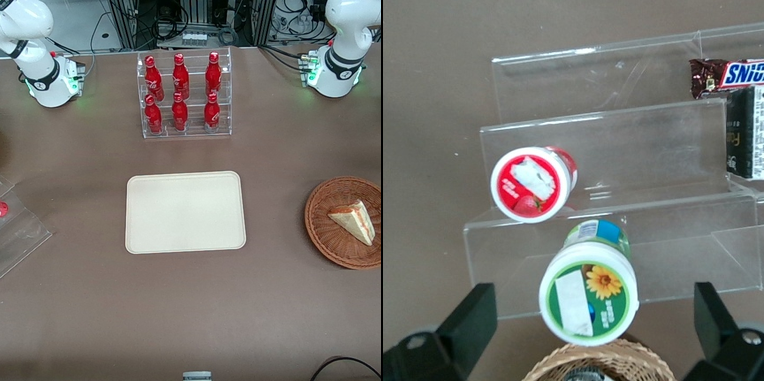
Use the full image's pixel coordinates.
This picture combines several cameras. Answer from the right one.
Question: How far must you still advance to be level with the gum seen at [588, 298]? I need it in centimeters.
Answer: approximately 3 centimeters

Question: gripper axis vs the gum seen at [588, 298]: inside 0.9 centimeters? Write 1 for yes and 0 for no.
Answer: 0

